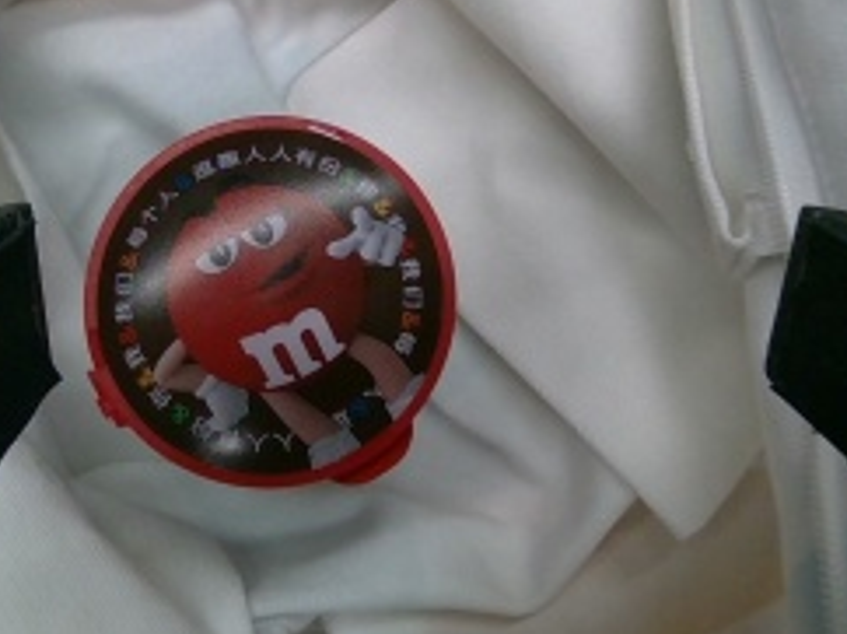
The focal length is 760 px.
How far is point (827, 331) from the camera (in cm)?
8.5
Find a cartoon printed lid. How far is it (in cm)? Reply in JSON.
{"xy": [274, 285], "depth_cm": 12.9}
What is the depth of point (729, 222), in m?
0.154
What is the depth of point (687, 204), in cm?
18.7
